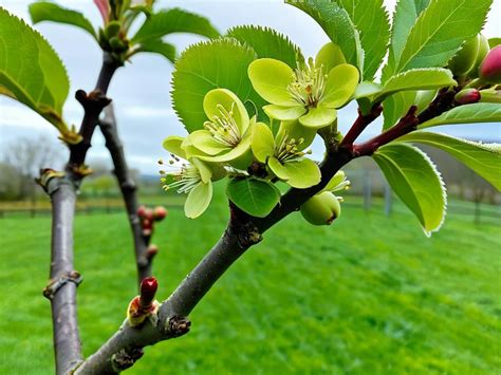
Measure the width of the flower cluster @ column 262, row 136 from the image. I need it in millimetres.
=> Around 77 mm, I'd say.
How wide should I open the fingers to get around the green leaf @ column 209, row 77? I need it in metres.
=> I'd estimate 0.035 m.
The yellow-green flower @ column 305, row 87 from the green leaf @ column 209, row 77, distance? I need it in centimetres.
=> I'd say 3.6 cm.
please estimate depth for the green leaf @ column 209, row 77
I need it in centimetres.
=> The depth is 30.5 cm.
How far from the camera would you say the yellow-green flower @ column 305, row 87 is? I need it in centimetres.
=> 29.6 cm from the camera.
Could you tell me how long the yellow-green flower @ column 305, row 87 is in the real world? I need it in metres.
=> Around 0.036 m long.
